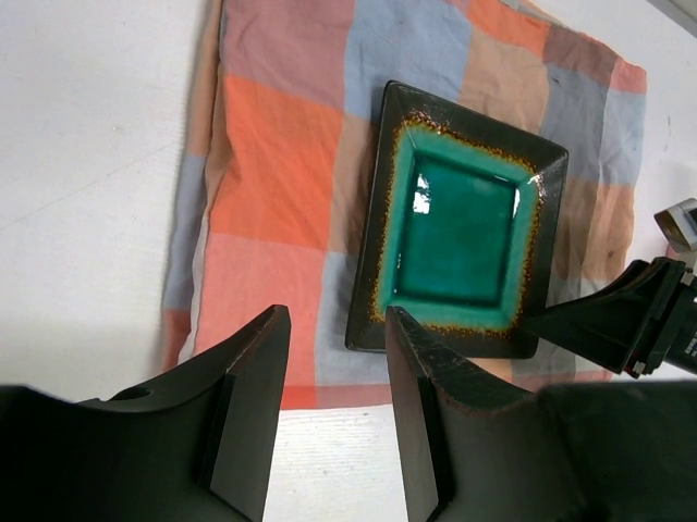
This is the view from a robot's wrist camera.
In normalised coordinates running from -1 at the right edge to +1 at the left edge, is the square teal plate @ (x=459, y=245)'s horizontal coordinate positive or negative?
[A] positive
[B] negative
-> [B] negative
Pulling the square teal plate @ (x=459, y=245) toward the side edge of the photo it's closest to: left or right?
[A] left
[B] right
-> [B] right
